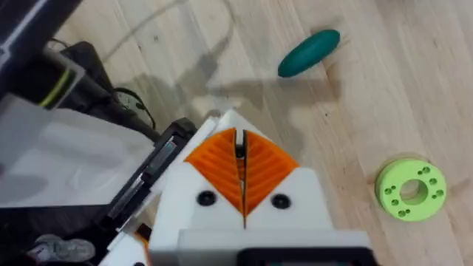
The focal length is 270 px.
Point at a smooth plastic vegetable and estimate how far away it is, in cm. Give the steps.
Location: (309, 52)
Edge pixels: (279, 75), (337, 31)
Size in pixels = sqrt((337 - 279)**2 + (75 - 31)**2) = 73 px
Physical size ~ 9.0 cm
Depth = focal length * physical size / size in pixels = 270 * 9.0 / 73 = 33.3 cm
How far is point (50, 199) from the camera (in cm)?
15.6
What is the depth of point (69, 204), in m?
0.168
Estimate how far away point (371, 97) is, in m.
0.378
